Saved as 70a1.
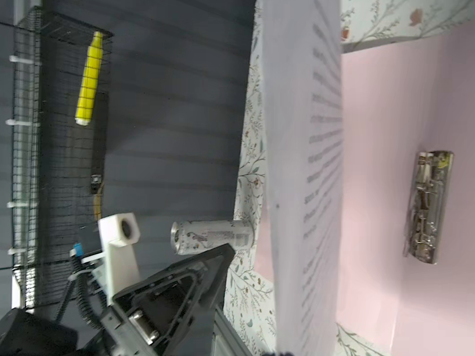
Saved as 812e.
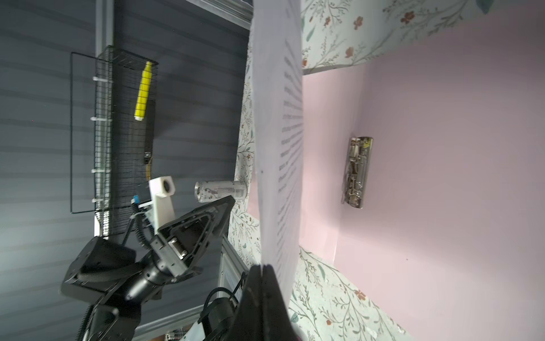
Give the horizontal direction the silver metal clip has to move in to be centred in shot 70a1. left
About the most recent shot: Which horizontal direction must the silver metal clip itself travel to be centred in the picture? left
